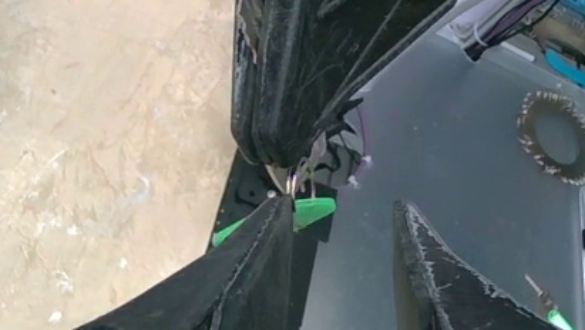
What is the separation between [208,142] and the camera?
27.17 inches

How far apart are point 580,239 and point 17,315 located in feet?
2.296

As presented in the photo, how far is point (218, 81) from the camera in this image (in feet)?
2.369

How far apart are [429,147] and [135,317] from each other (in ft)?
2.439

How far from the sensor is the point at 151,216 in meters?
0.636

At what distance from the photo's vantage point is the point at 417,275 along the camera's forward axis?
96 millimetres

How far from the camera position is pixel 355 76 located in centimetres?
16.4

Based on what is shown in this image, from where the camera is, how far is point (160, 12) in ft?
2.385

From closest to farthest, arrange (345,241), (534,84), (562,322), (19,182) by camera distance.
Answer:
1. (19,182)
2. (345,241)
3. (562,322)
4. (534,84)

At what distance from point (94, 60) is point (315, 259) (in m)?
0.318

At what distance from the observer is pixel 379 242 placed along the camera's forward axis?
71.6 cm

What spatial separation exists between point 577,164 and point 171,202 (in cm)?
60.9

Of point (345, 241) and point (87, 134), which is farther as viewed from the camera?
point (345, 241)

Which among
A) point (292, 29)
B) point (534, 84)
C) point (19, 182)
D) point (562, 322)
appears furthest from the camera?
point (534, 84)

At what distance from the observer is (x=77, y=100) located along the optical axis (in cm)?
65.2

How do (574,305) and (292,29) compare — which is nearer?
(292,29)

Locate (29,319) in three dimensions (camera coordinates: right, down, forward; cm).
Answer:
(-22.0, 12.9, 56.4)

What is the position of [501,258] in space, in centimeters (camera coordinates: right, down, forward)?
(27.0, 12.1, 77.4)

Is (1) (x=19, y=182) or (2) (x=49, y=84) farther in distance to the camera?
(2) (x=49, y=84)

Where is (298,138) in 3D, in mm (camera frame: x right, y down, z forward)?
(2, -7, 149)

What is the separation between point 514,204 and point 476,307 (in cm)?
78.9

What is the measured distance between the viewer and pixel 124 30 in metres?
0.701

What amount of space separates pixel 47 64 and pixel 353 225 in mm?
367
